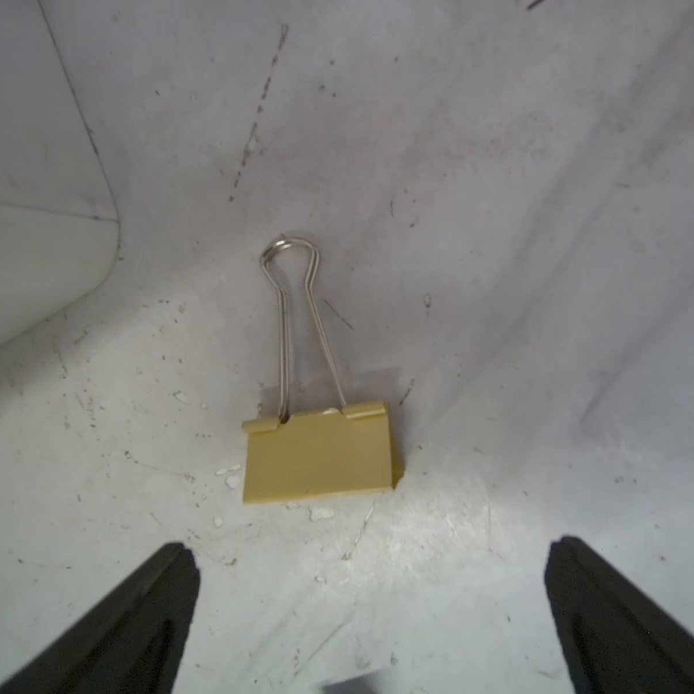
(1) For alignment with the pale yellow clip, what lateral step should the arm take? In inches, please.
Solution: left 0.6 inches
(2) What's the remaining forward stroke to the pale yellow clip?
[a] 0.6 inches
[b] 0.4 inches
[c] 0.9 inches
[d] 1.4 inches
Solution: d
